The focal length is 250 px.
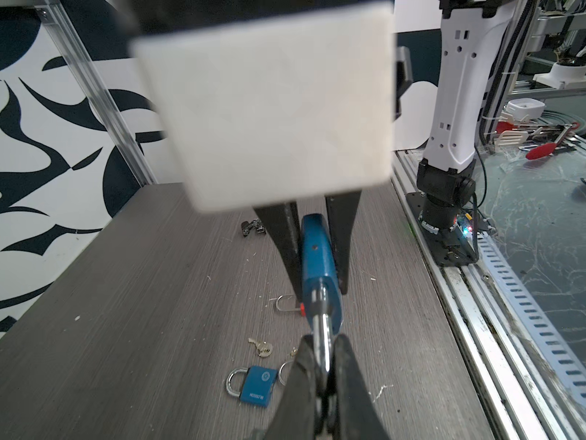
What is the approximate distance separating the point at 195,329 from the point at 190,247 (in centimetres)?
18.8

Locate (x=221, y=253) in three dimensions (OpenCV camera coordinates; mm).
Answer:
(-142, 61, 524)

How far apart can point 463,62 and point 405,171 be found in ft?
1.242

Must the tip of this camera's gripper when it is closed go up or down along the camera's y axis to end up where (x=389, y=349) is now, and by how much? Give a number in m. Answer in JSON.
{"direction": "down", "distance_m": 0.120}

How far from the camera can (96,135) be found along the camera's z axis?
69.0 centimetres

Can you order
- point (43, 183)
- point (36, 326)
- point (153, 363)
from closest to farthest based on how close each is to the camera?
point (153, 363)
point (36, 326)
point (43, 183)

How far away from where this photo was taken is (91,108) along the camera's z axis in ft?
2.218

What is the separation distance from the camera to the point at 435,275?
400mm

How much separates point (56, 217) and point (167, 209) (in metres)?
0.200

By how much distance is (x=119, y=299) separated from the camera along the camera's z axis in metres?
0.484

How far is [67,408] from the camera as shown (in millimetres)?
365

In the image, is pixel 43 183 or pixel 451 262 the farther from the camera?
pixel 43 183

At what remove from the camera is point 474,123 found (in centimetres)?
32.4

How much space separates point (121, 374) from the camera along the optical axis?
382mm

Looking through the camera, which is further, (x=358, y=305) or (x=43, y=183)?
(x=43, y=183)

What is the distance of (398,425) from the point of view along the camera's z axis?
276mm

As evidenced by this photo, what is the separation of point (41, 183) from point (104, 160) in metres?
0.157

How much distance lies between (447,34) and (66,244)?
2.616ft

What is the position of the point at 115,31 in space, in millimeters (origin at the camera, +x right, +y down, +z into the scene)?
(-405, -408, 608)

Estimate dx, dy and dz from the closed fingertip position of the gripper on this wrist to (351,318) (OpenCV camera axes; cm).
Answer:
(8.0, 9.4, 28.0)

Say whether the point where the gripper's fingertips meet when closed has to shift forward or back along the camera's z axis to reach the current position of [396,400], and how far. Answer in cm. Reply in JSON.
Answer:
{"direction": "forward", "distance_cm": 19.6}

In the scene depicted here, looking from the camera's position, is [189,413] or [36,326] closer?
[189,413]

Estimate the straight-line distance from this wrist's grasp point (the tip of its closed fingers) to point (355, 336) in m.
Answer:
0.294

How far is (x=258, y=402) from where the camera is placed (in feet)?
1.023

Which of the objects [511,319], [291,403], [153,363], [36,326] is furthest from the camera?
[36,326]

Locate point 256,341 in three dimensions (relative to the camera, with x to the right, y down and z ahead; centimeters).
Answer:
(-5.0, 16.5, 37.7)

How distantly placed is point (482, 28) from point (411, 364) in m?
0.393
